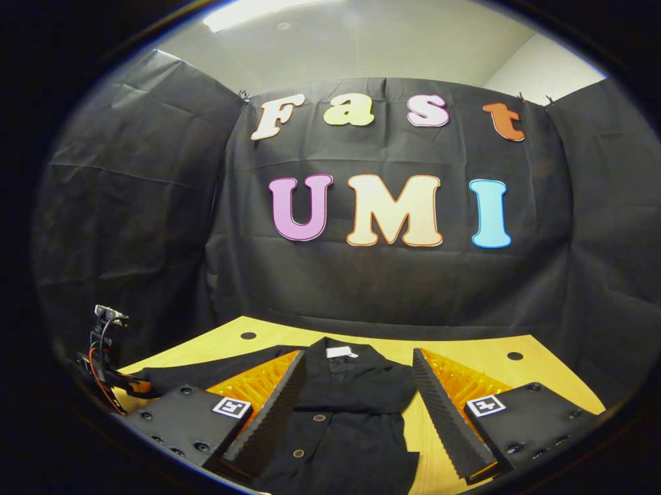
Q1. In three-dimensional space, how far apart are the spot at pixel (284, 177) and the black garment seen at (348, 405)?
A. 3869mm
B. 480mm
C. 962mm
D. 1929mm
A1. C

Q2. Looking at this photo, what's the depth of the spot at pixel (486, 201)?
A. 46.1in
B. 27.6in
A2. B

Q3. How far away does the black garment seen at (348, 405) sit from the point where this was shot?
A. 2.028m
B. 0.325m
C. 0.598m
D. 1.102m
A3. B

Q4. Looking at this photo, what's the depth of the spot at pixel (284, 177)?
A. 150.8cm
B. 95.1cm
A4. B

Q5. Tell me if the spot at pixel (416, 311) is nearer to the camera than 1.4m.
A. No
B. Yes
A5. B

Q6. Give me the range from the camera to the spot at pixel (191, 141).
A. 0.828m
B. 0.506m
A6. A

